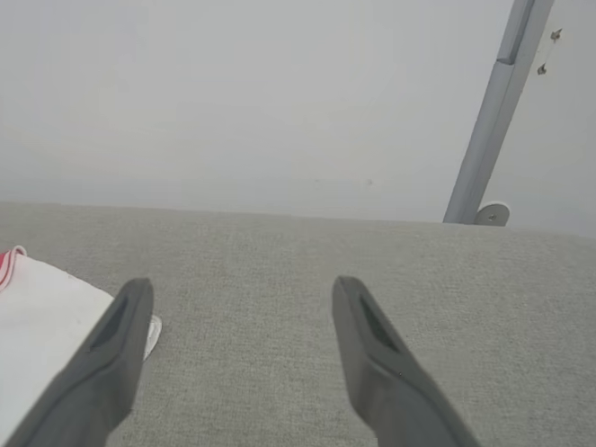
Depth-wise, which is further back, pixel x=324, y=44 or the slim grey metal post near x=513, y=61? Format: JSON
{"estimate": "slim grey metal post near x=513, y=61"}

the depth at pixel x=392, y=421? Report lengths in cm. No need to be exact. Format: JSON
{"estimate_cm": 8}

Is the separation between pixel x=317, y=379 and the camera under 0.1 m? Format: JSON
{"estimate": false}

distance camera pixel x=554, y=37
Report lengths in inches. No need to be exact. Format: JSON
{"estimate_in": 21}

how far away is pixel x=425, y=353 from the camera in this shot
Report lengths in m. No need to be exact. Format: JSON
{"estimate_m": 0.29}

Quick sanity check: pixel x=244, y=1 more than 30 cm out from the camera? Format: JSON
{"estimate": true}

